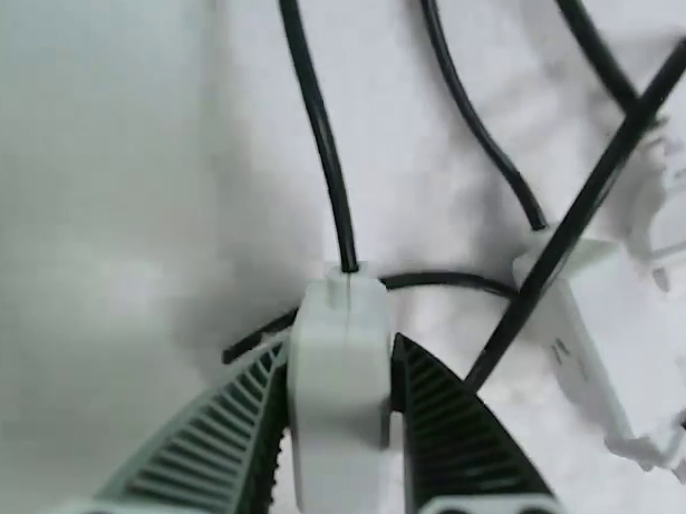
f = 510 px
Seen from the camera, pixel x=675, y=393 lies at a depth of 13.4cm.
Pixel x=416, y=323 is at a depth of 15.1cm.
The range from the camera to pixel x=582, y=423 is 17.9cm.
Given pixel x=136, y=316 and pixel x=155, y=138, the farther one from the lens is pixel x=136, y=316.
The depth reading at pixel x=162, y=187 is 13.1cm.
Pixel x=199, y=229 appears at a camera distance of 13.6cm.
